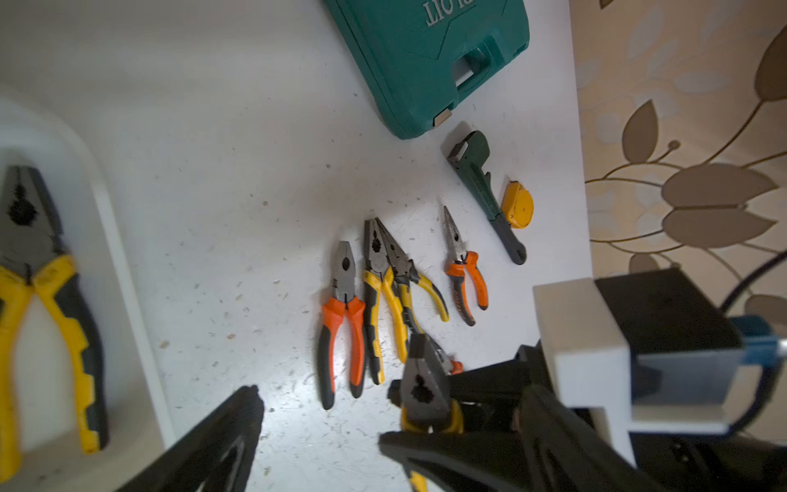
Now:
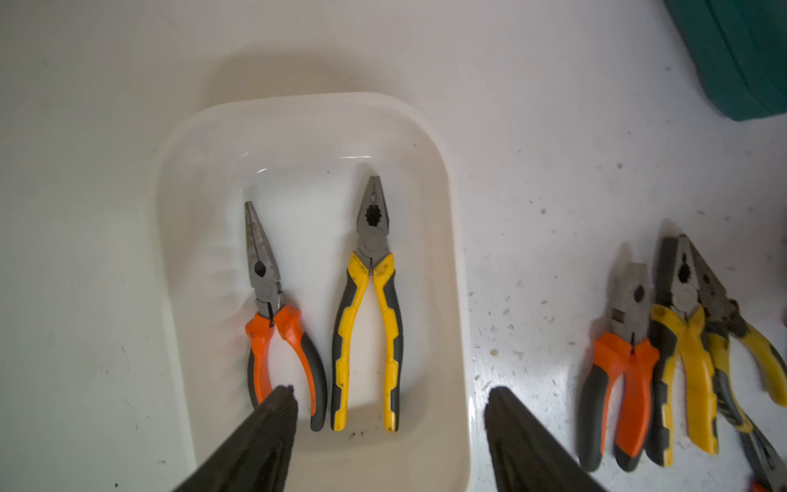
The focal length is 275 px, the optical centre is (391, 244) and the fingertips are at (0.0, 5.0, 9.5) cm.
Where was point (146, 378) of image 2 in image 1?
out of view
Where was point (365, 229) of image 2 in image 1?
[10, 230]
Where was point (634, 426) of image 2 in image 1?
[356, 363]
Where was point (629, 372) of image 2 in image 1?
[349, 324]
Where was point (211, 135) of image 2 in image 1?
out of view
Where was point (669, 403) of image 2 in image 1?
[377, 338]
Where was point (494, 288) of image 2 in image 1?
[224, 277]
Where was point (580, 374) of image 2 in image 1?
[316, 335]
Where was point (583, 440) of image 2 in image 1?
[321, 386]
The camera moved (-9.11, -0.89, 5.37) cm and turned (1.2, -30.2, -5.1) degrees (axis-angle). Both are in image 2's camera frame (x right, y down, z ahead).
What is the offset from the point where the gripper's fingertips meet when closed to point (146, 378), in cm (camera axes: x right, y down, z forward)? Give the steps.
In image 1: out of view, so can't triangulate
Depth ~ 21.2 cm
Right of the camera ~ -19.0 cm
Down from the camera ~ 9.7 cm
Offset = (right, down, depth) - fingertips = (-19.0, 9.7, 21.2) - (0.0, 5.0, 9.5) = (-19.0, 4.7, 11.7) cm
Would the fingertips close on that exact spot? no
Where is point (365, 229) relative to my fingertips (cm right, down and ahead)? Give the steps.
In image 1: (10, 230)
Lens distortion: small
Without the rotation = (10, 230) rotated by (-1.2, 30.2, 5.1) degrees = (270, 223)
Shift in x = 270 - 365 = -95 px
Pixels from centre = 270 - 391 = -121 px
Depth = (focal length * move right - pixels from centre * move ahead) / shift = (275 * (-9.11) - (-121) * 5.37) / (-95) = (-2505.25 - (-649.77)) / (-95) = -1855.48 / (-95) = 19.5 cm
Right of the camera = (x - centre x) * depth / focal length = (365 - 391) * 19.5 / 275 = -1.8 cm
Down from the camera = (y - centre y) * depth / focal length = (229 - 244) * 19.5 / 275 = -1.1 cm
Offset = (right, down, depth) - fingertips = (-1.8, -1.1, 19.5) - (0.0, 5.0, 9.5) = (-1.8, -6.1, 10.0) cm
Would the fingertips close on that exact spot? no
